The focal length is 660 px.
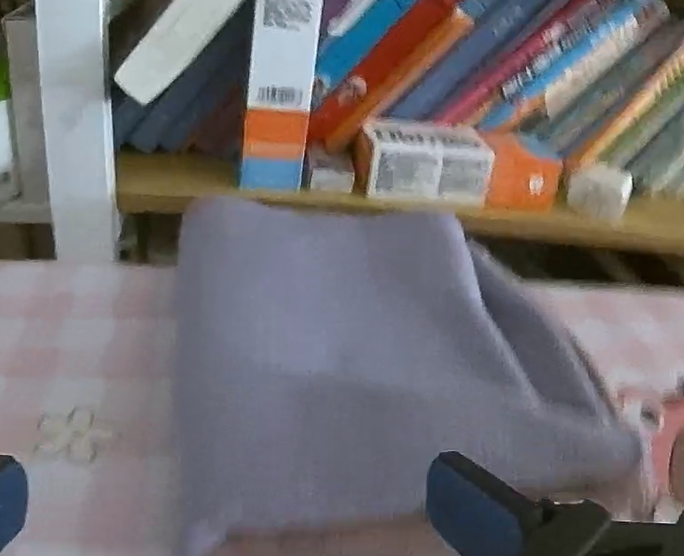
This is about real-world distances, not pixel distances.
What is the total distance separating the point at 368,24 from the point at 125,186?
20.5 centimetres

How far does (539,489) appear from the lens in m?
0.23

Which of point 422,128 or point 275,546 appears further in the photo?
point 422,128

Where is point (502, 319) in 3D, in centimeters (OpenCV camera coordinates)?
(8.4, 2.1, 33.7)

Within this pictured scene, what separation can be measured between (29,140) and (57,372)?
212 millimetres

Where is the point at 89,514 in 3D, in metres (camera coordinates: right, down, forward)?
(-0.102, 0.098, 0.246)

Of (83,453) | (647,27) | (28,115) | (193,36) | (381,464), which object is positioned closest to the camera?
(381,464)

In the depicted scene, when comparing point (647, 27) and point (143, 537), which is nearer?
point (143, 537)

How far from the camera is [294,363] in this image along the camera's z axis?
0.27 metres

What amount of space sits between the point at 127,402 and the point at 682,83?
0.51 m

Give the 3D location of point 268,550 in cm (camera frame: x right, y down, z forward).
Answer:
(-2.5, 10.1, 23.2)

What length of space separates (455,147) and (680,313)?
0.708 ft

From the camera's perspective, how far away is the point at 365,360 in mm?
281

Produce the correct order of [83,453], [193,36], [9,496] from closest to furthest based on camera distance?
[9,496] < [83,453] < [193,36]

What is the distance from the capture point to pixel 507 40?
46.7 cm

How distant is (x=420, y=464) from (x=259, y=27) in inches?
10.98

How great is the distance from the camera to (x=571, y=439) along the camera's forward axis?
0.23 meters

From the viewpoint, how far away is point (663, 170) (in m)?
0.54

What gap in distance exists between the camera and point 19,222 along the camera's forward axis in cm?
46.3

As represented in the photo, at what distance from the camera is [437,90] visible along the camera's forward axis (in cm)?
48.1

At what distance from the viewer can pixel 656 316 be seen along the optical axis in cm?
45.3

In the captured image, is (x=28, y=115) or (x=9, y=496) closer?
(x=9, y=496)

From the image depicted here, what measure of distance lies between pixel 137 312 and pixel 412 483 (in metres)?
0.21
